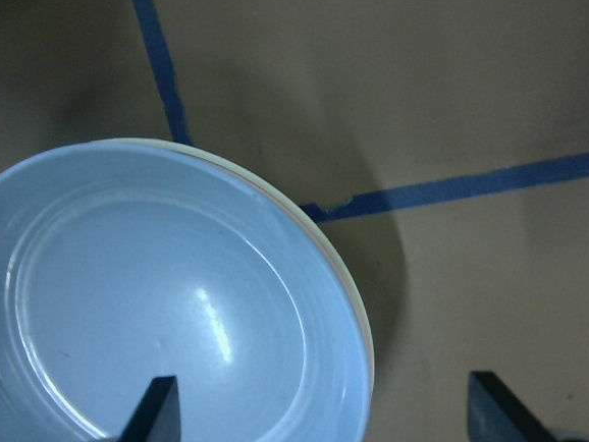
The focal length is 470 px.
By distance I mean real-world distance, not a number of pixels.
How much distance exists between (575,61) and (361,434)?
174 millimetres

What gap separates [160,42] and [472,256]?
0.167m

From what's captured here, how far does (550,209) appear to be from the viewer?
0.649ft

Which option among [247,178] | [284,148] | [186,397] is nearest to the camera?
[247,178]

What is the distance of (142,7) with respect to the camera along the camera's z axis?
7.92 inches

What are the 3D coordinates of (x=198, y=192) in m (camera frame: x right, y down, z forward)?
(-0.041, -0.012, 0.198)

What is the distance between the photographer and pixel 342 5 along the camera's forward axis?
0.187 meters

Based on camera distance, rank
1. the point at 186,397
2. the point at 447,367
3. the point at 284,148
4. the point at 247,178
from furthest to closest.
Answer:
the point at 186,397 > the point at 447,367 > the point at 284,148 > the point at 247,178

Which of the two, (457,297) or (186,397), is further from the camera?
(186,397)

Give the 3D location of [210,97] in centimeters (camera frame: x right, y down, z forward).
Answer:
(-3.7, -5.5, 20.8)

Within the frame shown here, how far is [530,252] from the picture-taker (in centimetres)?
20.5

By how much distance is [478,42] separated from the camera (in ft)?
0.599

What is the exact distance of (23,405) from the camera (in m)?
0.251

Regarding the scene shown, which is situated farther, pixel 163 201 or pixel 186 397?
pixel 186 397

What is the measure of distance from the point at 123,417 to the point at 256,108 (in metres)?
0.183

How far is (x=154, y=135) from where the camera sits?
0.219 metres

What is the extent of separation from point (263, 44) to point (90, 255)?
131 mm

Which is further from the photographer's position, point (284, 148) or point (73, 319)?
point (73, 319)

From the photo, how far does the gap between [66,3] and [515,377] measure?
0.881 feet

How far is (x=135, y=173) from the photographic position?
0.195m

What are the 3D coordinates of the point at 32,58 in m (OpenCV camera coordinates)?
(-0.123, -0.076, 0.218)

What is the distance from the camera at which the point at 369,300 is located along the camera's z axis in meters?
0.226

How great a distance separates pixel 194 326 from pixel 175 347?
1.7 cm
